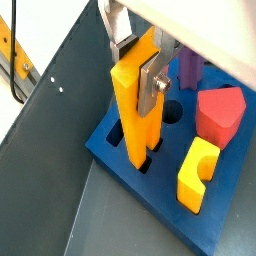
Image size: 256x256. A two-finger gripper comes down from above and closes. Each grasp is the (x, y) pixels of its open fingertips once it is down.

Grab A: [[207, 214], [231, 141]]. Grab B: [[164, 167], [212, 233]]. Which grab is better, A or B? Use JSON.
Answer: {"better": "B", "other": "blocked"}

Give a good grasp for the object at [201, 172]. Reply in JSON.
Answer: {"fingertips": [[177, 165], [208, 185]]}

